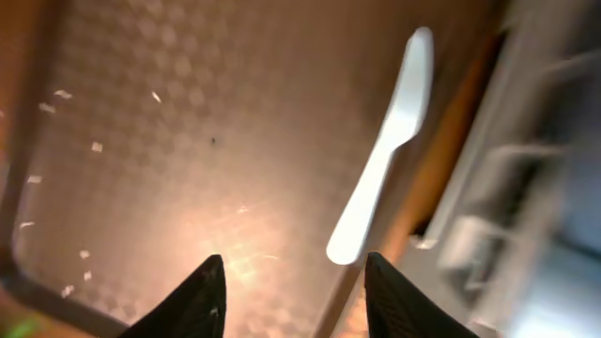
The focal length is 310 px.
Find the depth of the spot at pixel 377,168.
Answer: Depth: 8.7 inches.
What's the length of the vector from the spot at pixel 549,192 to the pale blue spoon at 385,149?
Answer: I get 4.1 inches.
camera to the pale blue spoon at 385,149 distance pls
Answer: The camera is 8.6 inches from the pale blue spoon at 385,149.
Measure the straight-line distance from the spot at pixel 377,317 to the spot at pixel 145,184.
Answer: About 8.5 inches, straight-line.
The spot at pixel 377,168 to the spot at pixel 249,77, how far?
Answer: About 4.5 inches apart.
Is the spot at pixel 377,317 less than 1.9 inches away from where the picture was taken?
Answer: no
